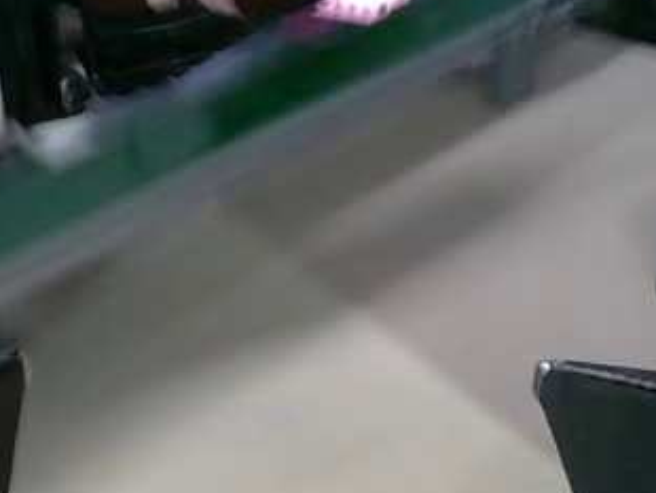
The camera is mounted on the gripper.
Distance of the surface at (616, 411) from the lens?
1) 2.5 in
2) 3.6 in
2

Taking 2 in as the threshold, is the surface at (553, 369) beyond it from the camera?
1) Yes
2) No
1

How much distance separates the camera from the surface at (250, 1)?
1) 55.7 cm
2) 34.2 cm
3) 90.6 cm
2

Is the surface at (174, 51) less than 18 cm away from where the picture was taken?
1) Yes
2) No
2

